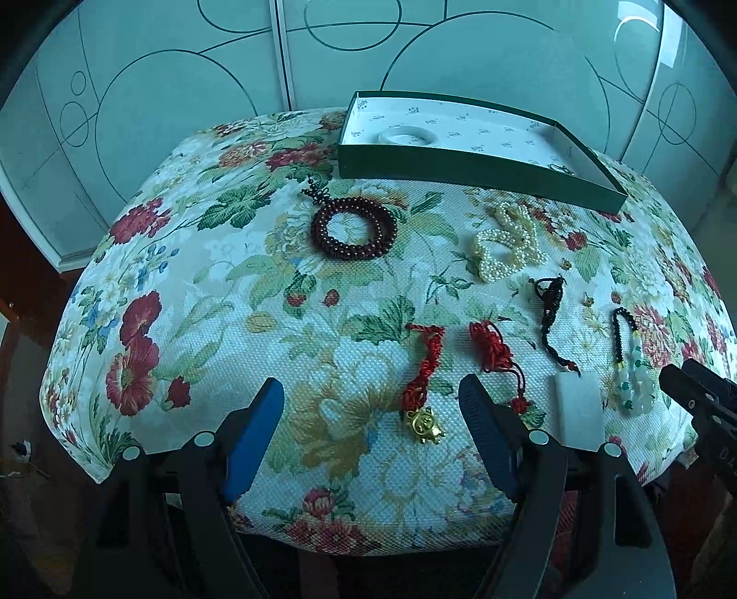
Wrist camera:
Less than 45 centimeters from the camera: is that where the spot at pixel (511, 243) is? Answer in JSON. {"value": true}
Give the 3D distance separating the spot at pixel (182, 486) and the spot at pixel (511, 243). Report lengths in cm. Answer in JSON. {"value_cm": 23.8}
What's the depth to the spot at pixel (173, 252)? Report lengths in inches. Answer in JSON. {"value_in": 8.1}
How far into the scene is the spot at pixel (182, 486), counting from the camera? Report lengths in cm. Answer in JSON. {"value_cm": 5.0}
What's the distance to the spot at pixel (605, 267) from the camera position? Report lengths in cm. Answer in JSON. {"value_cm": 19.2}
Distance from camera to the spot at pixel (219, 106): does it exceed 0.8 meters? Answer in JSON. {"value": false}
